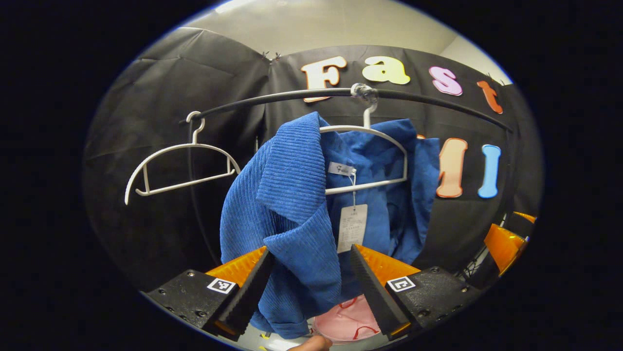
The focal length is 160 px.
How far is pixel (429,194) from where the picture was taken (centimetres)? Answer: 20 cm.
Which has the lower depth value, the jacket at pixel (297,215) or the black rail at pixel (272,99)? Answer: The jacket.
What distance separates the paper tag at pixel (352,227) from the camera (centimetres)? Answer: 22 cm.
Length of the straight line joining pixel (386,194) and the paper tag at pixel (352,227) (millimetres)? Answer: 115 mm.
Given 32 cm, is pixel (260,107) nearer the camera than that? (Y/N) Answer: N.
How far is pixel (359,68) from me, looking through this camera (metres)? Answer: 0.58 m.
